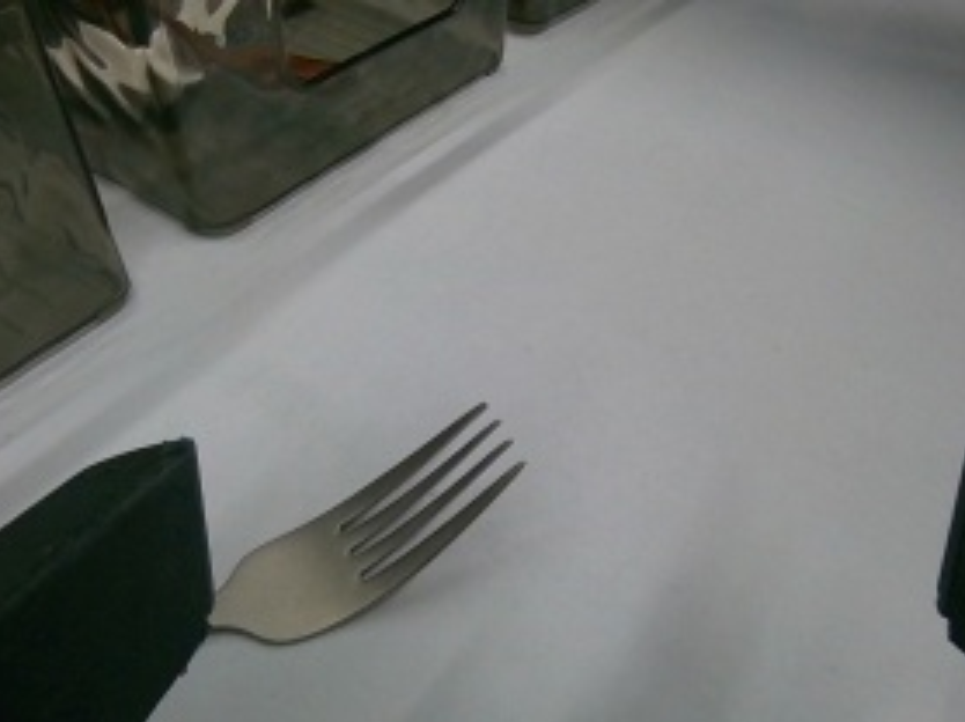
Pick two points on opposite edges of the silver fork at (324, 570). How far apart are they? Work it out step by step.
Actual size ≈ 6.3 cm
Opposite edges: (231, 631), (491, 463)
Size in pixels = √((491 - 231)² + (631 - 463)²) = 310 px
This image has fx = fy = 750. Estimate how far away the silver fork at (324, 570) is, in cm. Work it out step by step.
Distance from the camera = focal length × actual size / size in pixels = 750 × 6.3 / 310 = 15.2 cm
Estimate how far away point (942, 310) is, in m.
0.224
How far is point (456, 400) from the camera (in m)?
0.183
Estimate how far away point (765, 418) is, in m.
0.189
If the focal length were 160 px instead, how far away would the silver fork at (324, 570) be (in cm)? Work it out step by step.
Distance from the camera = focal length × actual size / size in pixels = 160 × 6.3 / 310 = 3.3 cm
